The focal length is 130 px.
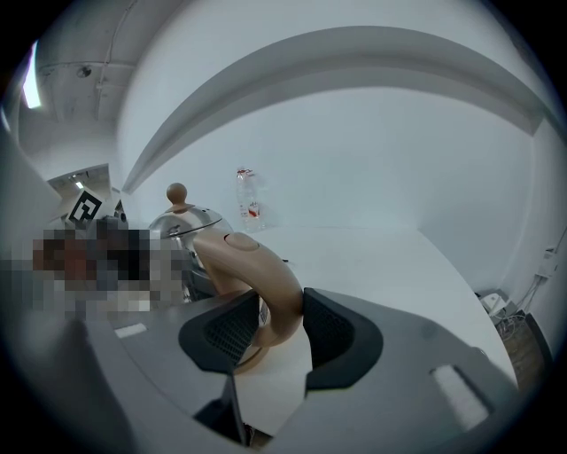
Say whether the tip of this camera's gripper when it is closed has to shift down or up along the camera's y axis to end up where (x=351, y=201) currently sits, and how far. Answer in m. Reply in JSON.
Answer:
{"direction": "up", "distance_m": 0.144}

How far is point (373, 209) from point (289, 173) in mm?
351

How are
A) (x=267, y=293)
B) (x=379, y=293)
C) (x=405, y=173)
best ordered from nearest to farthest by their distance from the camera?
(x=267, y=293), (x=379, y=293), (x=405, y=173)

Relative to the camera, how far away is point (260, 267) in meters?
0.086

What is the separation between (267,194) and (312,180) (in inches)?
8.13

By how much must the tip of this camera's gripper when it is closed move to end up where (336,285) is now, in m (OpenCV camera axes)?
(0.134, 0.095, 0.196)

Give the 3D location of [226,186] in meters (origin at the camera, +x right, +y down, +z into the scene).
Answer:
(-0.299, -0.203, 0.644)

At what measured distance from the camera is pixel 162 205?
1000 millimetres

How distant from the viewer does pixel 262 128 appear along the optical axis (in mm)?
474

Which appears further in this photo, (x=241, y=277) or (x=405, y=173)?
(x=405, y=173)

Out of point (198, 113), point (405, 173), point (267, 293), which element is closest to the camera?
point (267, 293)

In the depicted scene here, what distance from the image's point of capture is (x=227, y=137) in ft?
1.775

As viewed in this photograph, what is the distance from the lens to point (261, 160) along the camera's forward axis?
529 millimetres

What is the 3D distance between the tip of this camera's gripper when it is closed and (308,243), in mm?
379

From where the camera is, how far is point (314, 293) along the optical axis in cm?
8.5

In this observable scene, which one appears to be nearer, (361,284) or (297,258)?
(361,284)

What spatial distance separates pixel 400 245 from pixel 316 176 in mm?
373

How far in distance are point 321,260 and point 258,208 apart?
372mm

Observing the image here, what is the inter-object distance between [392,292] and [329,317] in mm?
303

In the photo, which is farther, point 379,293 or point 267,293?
point 379,293

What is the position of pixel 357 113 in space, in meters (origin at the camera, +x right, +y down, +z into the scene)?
(0.247, -0.382, 0.340)

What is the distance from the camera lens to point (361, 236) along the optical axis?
1.448 feet

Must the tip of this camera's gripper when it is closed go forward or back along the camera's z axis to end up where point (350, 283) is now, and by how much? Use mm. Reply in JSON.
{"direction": "forward", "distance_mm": 190}

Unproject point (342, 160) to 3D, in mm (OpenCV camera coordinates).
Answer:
(204, -229, 424)

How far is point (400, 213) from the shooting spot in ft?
1.335

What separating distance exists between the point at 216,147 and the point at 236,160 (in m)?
0.150

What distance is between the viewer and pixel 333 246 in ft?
1.406
